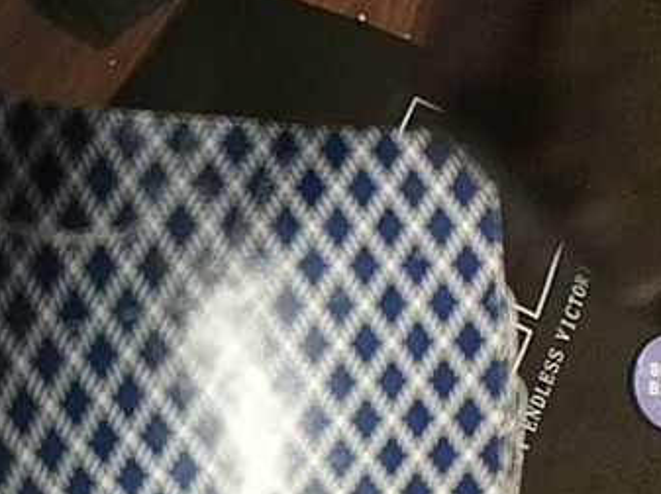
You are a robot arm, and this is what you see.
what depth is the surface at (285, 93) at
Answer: 31.5 centimetres
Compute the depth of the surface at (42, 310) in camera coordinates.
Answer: 4.6 centimetres
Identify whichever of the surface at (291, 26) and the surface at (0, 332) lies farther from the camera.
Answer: the surface at (291, 26)
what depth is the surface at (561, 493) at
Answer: 27.5 centimetres
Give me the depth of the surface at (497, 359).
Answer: 5.3 centimetres
